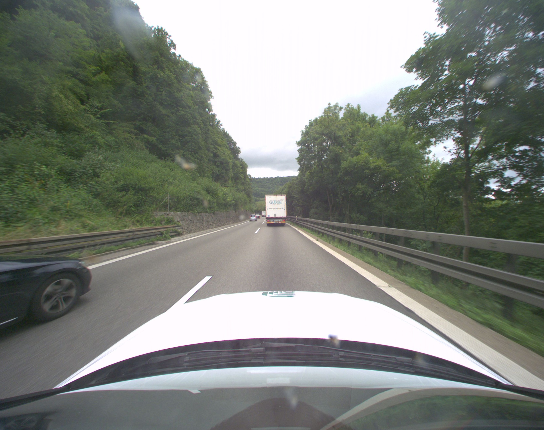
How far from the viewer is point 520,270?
632cm

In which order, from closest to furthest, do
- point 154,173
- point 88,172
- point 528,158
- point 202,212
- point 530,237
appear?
1. point 530,237
2. point 528,158
3. point 88,172
4. point 154,173
5. point 202,212

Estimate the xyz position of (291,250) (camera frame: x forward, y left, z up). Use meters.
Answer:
(8.67, -0.68, -1.53)

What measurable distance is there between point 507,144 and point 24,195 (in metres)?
21.7

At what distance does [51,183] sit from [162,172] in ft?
23.8

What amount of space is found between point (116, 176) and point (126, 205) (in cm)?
184

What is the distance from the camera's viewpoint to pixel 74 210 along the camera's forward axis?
9.61m

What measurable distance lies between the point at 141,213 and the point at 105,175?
291 centimetres

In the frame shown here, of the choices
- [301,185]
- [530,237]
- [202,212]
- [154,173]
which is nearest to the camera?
[530,237]

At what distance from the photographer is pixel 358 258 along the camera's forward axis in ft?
23.3

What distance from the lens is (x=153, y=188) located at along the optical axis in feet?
47.6

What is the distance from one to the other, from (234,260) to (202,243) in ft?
15.9

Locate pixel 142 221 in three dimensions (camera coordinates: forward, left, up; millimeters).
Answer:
(13042, 8523, -513)

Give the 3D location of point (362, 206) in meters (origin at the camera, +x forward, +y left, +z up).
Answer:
(23.55, -10.06, 0.84)

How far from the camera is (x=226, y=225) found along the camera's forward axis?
28.4 meters

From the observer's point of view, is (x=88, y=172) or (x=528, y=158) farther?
(x=88, y=172)

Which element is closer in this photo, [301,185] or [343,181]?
[343,181]

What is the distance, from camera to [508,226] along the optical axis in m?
8.80

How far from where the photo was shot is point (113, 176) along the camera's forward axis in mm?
12006

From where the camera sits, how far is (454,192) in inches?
397

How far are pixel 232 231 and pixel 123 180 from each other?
8663 mm

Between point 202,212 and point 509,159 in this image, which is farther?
point 202,212

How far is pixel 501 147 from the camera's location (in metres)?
10.2
